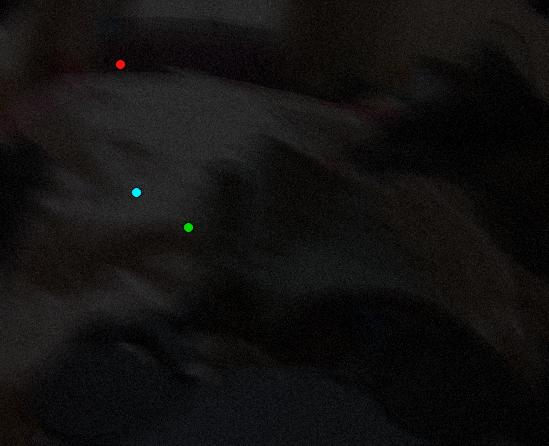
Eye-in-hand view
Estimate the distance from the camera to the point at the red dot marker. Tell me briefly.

138.0 centimeters, roughly.

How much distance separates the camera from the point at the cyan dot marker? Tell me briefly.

Depth: 24.4 centimeters.

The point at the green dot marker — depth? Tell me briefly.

It's about 22.2 centimeters away.

